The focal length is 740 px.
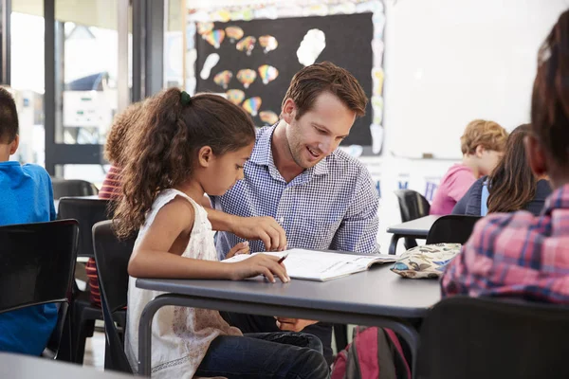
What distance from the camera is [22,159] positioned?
553 centimetres

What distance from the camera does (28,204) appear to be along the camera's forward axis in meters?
2.36

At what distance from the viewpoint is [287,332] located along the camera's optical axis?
6.51 feet

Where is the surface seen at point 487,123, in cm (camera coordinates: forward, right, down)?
(441, 121, -39)

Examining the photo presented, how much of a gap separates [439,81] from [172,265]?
4.17 meters

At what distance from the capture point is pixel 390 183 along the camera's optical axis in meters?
5.54

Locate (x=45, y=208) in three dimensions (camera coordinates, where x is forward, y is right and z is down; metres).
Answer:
(2.45, -0.79, 0.06)

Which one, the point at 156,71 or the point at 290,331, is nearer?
the point at 290,331

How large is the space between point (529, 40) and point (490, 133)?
44.7 inches

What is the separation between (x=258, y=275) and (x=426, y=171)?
409cm

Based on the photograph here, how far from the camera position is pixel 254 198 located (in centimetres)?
230

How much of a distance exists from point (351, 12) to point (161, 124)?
3.99m

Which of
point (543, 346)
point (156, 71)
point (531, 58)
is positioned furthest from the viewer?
point (156, 71)

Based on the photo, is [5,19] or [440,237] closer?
[440,237]

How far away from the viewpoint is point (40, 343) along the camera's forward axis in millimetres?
2107

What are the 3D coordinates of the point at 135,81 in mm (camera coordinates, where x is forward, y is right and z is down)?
(6133, -1235, -898)

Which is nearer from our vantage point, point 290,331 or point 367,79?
point 290,331

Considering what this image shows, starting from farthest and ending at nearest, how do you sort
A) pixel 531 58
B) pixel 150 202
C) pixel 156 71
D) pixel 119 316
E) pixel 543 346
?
pixel 156 71 → pixel 531 58 → pixel 119 316 → pixel 150 202 → pixel 543 346

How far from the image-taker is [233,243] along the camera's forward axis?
2.25m

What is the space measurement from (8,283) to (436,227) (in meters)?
1.32

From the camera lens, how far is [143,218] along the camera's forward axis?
1.76m

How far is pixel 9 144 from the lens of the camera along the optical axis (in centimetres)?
246

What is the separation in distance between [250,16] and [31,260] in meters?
4.37
